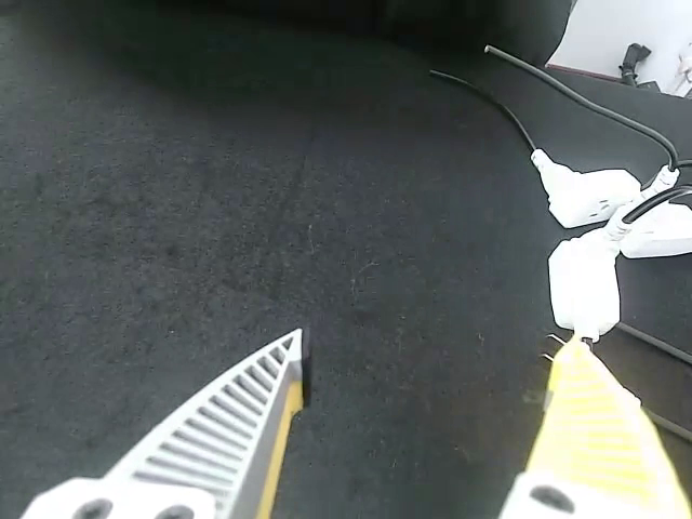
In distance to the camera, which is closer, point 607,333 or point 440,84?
point 607,333

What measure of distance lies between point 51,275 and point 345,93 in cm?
21.8

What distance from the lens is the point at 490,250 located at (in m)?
0.285

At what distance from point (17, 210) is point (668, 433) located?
35.1 cm

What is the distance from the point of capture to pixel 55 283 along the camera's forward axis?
0.809ft

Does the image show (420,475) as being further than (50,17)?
No

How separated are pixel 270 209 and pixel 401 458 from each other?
0.150 meters

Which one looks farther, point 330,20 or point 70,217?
point 330,20

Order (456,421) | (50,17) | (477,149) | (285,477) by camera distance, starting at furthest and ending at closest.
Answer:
(50,17)
(477,149)
(456,421)
(285,477)

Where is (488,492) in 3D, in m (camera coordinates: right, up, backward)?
(0.066, -0.103, -0.213)

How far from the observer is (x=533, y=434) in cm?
22.8

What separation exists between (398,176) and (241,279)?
12.0cm

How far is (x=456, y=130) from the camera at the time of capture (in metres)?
0.339

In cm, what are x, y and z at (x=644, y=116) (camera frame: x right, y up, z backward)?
(23.3, 10.3, -37.0)

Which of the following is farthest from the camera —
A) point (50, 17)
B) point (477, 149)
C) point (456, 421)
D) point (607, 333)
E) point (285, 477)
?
point (50, 17)

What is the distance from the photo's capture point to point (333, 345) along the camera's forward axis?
9.52 inches

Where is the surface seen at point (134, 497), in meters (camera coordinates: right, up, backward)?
(-0.029, -0.035, -0.071)

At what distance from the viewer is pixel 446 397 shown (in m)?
0.234

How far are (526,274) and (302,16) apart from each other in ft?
0.860

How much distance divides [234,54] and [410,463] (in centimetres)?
29.6

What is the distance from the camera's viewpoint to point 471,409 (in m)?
0.232

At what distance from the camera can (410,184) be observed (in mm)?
306

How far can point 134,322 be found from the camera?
23.9 centimetres
